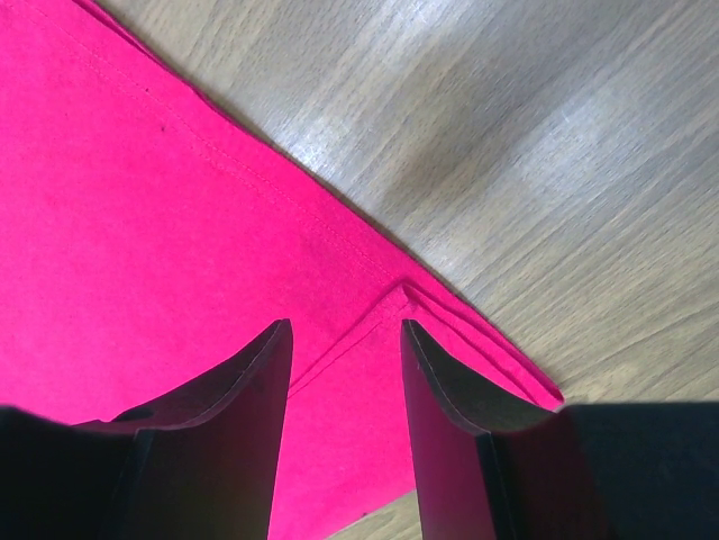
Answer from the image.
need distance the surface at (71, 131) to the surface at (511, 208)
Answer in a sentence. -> The segment joining the surface at (71, 131) and the surface at (511, 208) has a length of 210 millimeters.
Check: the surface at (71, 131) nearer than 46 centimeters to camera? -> yes
